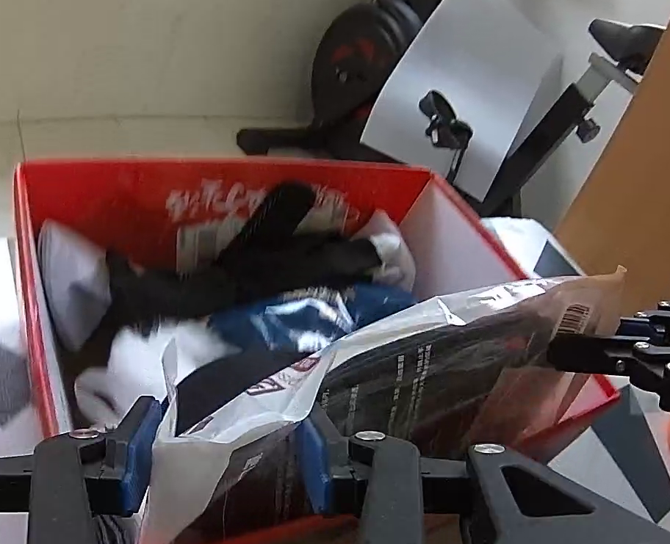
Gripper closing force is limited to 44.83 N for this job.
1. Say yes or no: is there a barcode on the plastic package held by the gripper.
Yes, there is a barcode.
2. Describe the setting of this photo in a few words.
Indoors, in a room with pale walls
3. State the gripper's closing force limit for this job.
44.83 N
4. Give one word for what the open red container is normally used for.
Storage
5. Compare the packet at (x=419, y=352) with the box at (x=471, y=227): which one is closer to the camera?
The nearer one is the packet.
